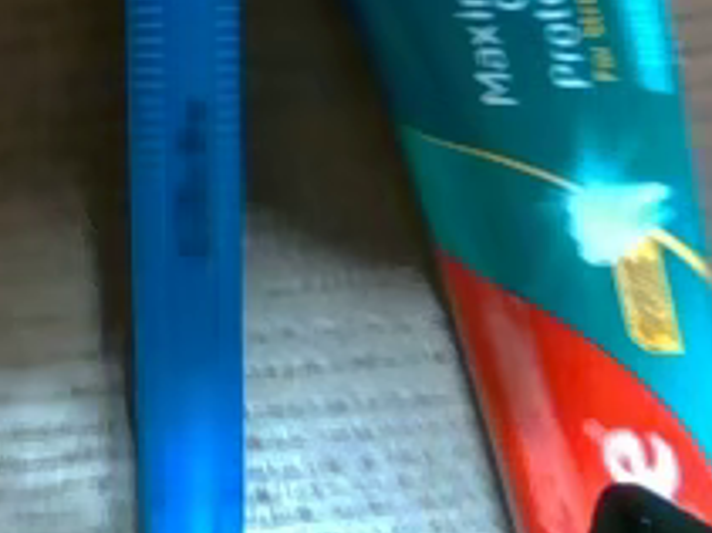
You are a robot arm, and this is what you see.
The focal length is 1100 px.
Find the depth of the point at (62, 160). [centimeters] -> About 11.1 cm from the camera.
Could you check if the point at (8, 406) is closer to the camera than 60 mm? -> no
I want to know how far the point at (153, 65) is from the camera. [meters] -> 0.099 m or so.
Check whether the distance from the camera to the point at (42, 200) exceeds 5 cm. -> yes
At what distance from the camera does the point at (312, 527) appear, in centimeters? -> 13.1 cm, roughly.
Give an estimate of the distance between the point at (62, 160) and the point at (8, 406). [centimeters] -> Estimated: 2.9 cm.
